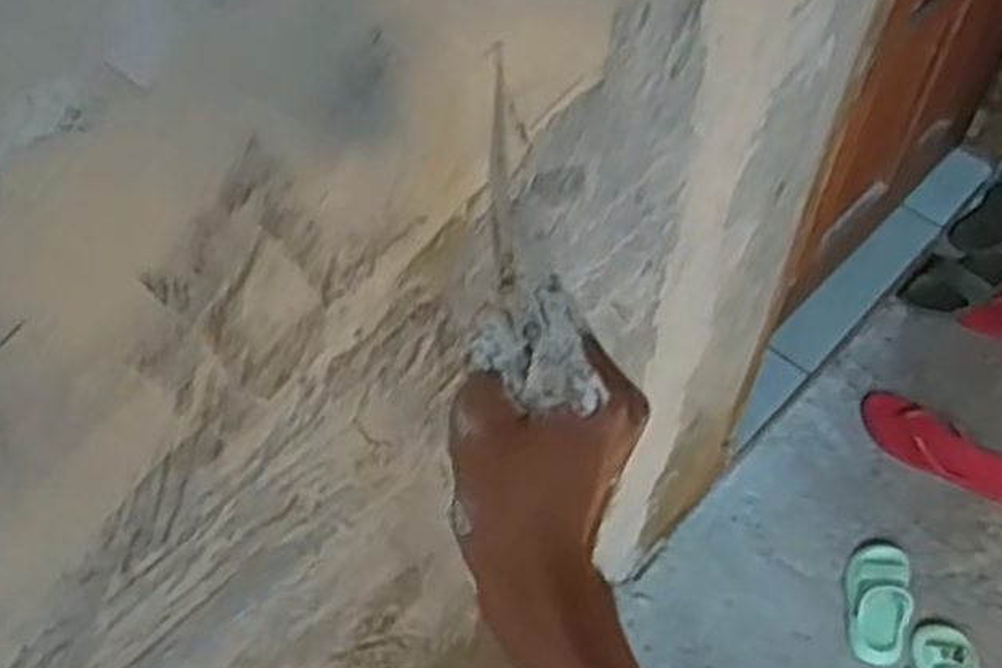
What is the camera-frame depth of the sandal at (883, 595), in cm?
150.1
